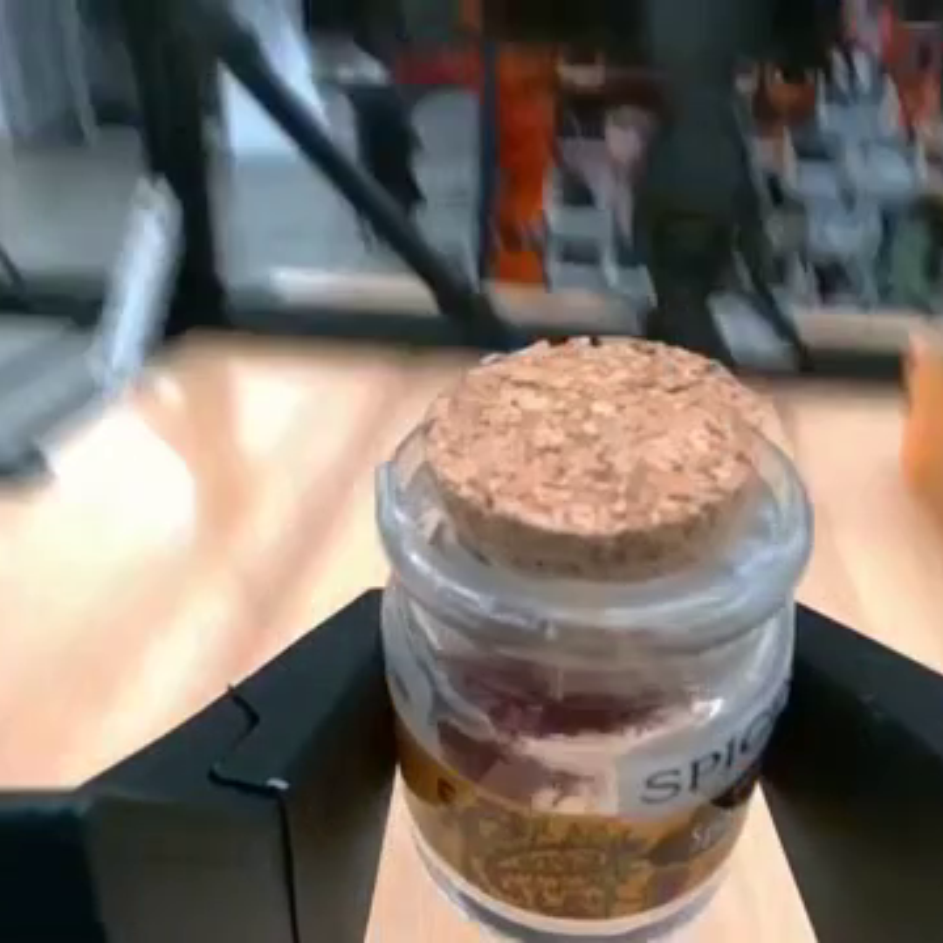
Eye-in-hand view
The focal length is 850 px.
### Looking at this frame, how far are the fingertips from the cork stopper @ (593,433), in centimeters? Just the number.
3.9

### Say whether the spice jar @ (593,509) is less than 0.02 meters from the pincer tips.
no

